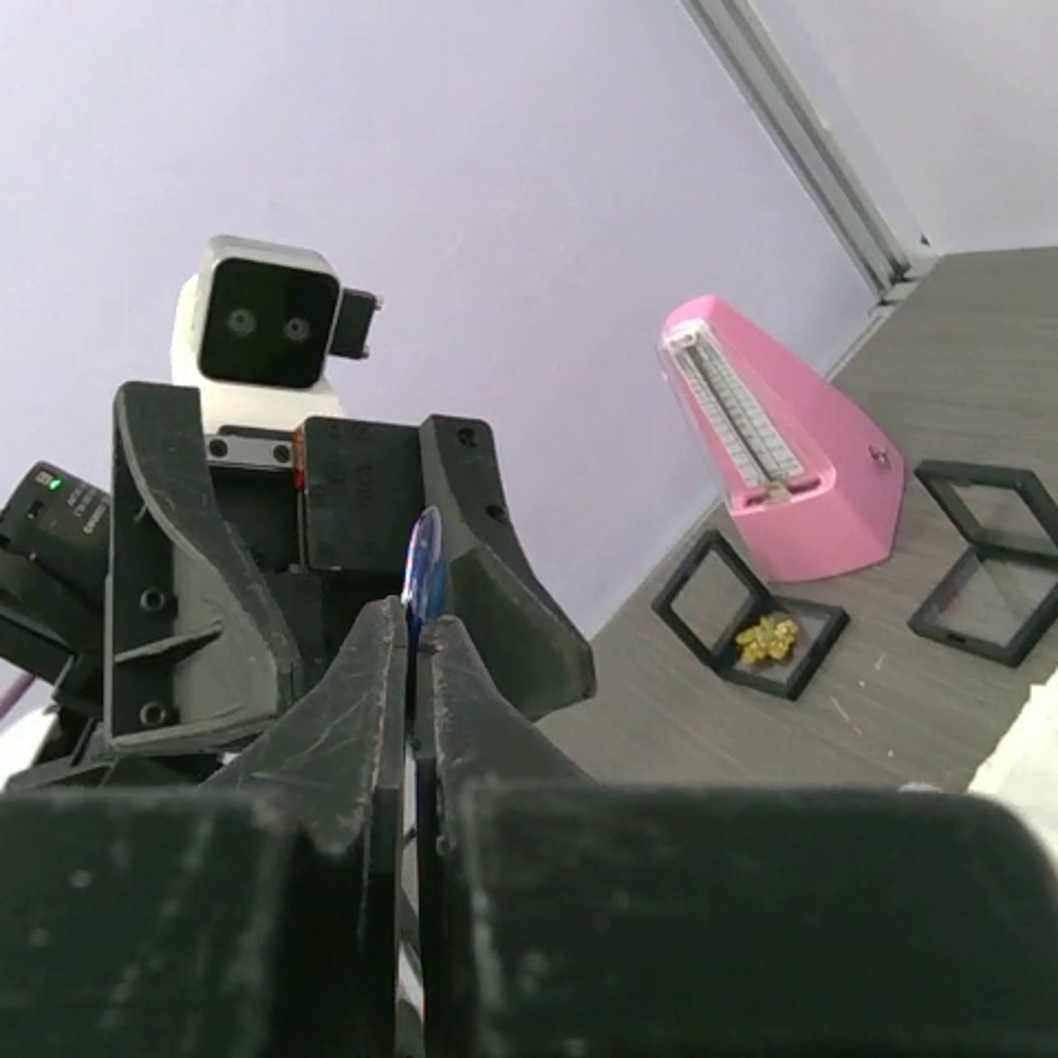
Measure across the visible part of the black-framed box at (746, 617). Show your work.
Physical span ≈ 7.2 cm
Edge pixels: (712, 672), (767, 586)
Span in the image = √((767 - 712)² + (672 - 586)²) = 102 px
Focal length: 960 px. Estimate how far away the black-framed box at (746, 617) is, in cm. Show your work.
Distance = focal length · physical span / span in the image = 960 · 7.2 / 102 = 67.8 cm
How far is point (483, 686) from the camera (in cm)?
11.2
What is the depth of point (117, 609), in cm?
24.2
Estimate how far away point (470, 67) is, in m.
0.742
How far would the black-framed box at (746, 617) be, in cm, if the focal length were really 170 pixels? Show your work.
Distance = focal length · physical span / span in the image = 170 · 7.2 / 102 = 12.0 cm
